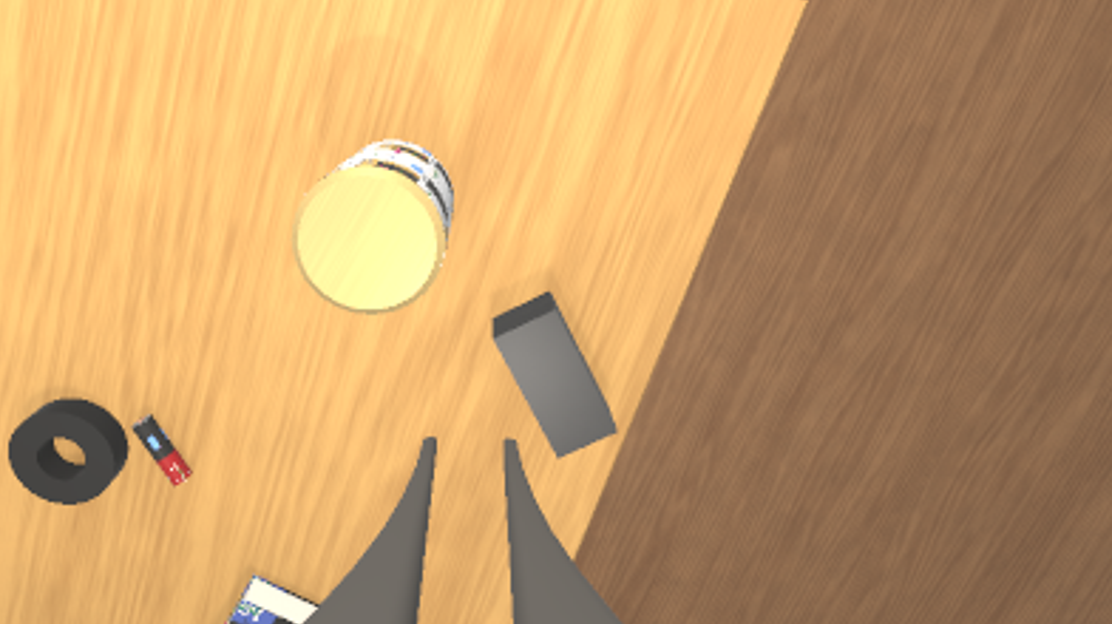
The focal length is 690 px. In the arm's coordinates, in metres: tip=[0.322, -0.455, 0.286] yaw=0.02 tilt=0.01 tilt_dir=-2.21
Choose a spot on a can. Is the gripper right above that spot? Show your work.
Can: pixel (375, 228)
Going straight down, the gripper lands at: (478, 207)
Error right in the picture ≈ -0.048 m
Error up in the picture ≈ 0.012 m, ignoring height (the point only appears below the landing spot because of the viewpoint)
Picture right, in the arm's axes = (cos(yaw), sin(yaw)) = (cos(0.02), sin(0.02)) = (1.000, 0.020)
Picture up, in the arm's axes = (-sin(yaw), cos(yaw)) = (-0.020, 1.000)
Move = error right × picture right + error up × picture up = -0.048 × (1.000, 0.020) + 0.012 × (-0.020, 1.000) = (-0.048, 0.011) m
Goal = tip + move = (0.322, -0.455) + (-0.048, 0.011) = (0.274, -0.444) m
Distance to move = √((-0.048)² + 0.011²) = 0.049 m
Lined up (within 0.02 m)? 0.049 ≥ 0.02, so no
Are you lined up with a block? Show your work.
Block: pixel (554, 375)
Going straight down, the gripper lands at: (478, 207)
Error right in the picture ≈ 0.050 m
Error up in the picture ≈ -0.098 m
Picture right, in the arm's axes = (cos(yaw), sin(yaw)) = (cos(0.02), sin(0.02)) = (1.000, 0.020)
Picture up, in the arm's axes = (-sin(yaw), cos(yaw)) = (-0.020, 1.000)
Move = error right × picture right + error up × picture up = 0.050 × (1.000, 0.020) + (-0.098) × (-0.020, 1.000) = (0.052, -0.097) m
Goal = tip + move = (0.322, -0.455) + (0.052, -0.097) = (0.374, -0.552) m
Distance to move = √(0.052² + (-0.097)²) = 0.110 m
Lined up (within 0.02 m)? 0.110 ≥ 0.02, so no
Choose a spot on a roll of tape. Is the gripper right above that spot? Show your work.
Roll of tape: pixel (52, 466)
Going straight down, the gripper lands at: (478, 207)
Error right in the picture ≈ -0.283 m
Error up in the picture ≈ -0.185 m
Picture right, in the arm's axes = (cos(yaw), sin(yaw)) = (cos(0.02), sin(0.02)) = (1.000, 0.020)
Picture up, in the arm's axes = (-sin(yaw), cos(yaw)) = (-0.020, 1.000)
Move = error right × picture right + error up × picture up = -0.283 × (1.000, 0.020) + (-0.185) × (-0.020, 1.000) = (-0.279, -0.191) m
Goal = tip + move = (0.322, -0.455) + (-0.279, -0.191) = (0.043, -0.646) m
Distance to move = √((-0.279)² + (-0.191)²) = 0.338 m
Lined up (within 0.02 m)? 0.338 ≥ 0.02, so no
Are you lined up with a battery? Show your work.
Battery: pixel (163, 449)
Going straight down, the gripper lands at: (478, 207)
Error right in the picture ≈ -0.207 m
Error up in the picture ≈ -0.170 m
Picture right, in the arm's axes = (cos(yaw), sin(yaw)) = (cos(0.02), sin(0.02)) = (1.000, 0.020)
Picture up, in the arm's axes = (-sin(yaw), cos(yaw)) = (-0.020, 1.000)
Move = error right × picture right + error up × picture up = -0.207 × (1.000, 0.020) + (-0.170) × (-0.020, 1.000) = (-0.204, -0.174) m
Goal = tip + move = (0.322, -0.455) + (-0.204, -0.174) = (0.118, -0.629) m
Distance to move = √((-0.204)² + (-0.174)²) = 0.268 m
Lined up (within 0.02 m)? 0.268 ≥ 0.02, so no
